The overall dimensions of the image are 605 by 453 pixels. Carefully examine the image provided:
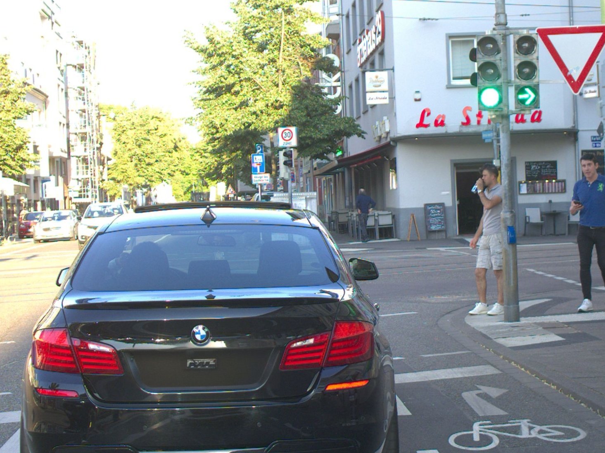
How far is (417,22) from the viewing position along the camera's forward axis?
4435 centimetres

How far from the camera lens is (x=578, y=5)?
44.5 meters

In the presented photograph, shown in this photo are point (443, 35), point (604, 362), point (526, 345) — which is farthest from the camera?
point (443, 35)

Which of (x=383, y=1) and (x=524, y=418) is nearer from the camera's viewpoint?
(x=524, y=418)

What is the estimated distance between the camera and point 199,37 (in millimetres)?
47814

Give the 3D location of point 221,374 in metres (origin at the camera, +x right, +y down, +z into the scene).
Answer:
(-0.36, 0.65, 6.22)

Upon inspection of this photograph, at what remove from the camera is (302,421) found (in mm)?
6128

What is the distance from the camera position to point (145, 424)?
6092 mm

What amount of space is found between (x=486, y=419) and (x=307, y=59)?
132ft

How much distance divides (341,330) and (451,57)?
127ft

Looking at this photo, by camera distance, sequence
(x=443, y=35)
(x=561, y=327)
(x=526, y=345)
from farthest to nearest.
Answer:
(x=443, y=35), (x=561, y=327), (x=526, y=345)

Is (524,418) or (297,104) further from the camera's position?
(297,104)

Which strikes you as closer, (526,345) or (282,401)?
(282,401)

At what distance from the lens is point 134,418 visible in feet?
20.0

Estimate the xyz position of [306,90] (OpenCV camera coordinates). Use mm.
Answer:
(142, -4573, 47986)

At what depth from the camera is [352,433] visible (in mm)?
6084

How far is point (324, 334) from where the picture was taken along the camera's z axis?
6.23 metres

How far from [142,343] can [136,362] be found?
0.34 metres

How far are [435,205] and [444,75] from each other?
13.3 ft

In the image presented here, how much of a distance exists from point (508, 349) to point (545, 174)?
3208 cm

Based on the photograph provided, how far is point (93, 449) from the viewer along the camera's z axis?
239 inches

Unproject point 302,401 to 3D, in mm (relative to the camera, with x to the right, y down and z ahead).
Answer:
(-1, 752, 6115)

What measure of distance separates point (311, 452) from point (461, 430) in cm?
308
